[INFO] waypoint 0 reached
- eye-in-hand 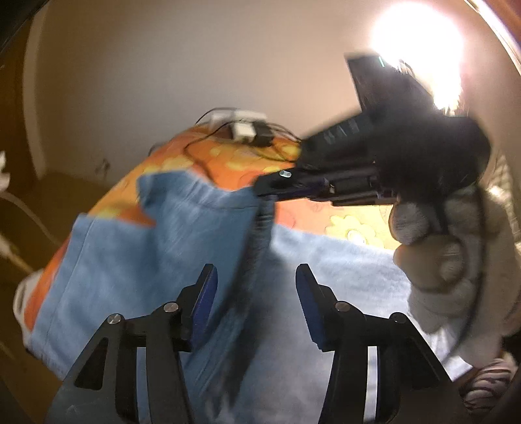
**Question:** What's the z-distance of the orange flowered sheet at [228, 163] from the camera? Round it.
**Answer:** 38 centimeters from the camera.

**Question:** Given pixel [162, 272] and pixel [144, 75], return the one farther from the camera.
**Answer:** Pixel [144, 75] is deeper.

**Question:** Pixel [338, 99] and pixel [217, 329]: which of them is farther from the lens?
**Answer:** My answer is pixel [338, 99].

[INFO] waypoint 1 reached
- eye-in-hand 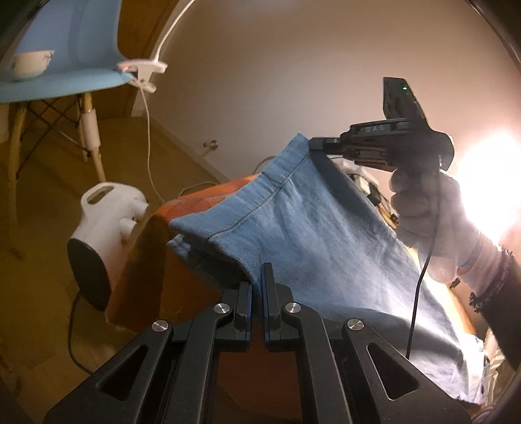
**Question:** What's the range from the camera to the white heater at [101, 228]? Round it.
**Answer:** Around 21 centimeters.

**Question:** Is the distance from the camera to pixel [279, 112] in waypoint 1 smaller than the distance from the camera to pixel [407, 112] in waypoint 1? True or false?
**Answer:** false

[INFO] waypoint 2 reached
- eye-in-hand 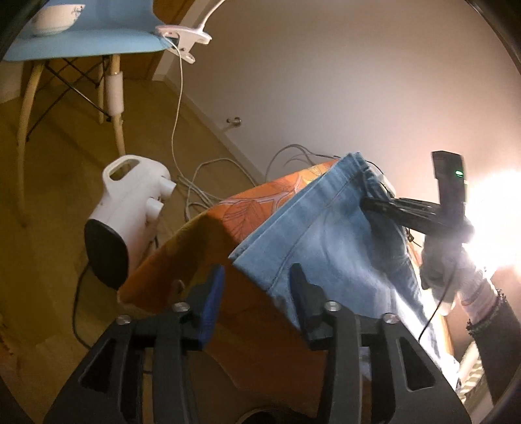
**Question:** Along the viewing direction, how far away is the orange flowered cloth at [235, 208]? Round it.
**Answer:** Looks like 17 centimeters.

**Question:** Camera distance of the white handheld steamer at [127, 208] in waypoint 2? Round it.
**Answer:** I'd say 21 centimeters.

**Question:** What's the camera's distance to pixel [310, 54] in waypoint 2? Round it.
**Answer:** Depth: 54 centimeters.

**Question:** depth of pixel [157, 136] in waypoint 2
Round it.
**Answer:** I'd estimate 70 centimeters.

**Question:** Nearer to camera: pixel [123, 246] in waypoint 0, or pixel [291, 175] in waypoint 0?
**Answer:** Pixel [291, 175] in waypoint 0, I think.

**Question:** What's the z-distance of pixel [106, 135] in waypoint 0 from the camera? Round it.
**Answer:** Pixel [106, 135] in waypoint 0 sits about 57 centimeters away.

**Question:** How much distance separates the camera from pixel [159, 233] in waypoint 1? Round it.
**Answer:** Close to 16 centimeters.

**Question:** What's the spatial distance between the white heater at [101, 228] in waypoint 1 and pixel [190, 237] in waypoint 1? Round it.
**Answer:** I get 19 centimeters.

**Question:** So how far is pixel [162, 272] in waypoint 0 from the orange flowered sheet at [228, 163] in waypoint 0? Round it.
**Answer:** It's about 27 centimeters.

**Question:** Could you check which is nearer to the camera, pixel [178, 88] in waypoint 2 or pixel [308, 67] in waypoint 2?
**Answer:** Closer: pixel [308, 67] in waypoint 2

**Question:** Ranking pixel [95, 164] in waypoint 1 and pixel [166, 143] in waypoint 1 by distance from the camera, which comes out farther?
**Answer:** Pixel [166, 143] in waypoint 1 is further.

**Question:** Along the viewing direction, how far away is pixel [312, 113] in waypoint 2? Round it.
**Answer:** I'd estimate 64 centimeters.

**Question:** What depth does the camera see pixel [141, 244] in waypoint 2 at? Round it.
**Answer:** Its depth is about 25 centimeters.

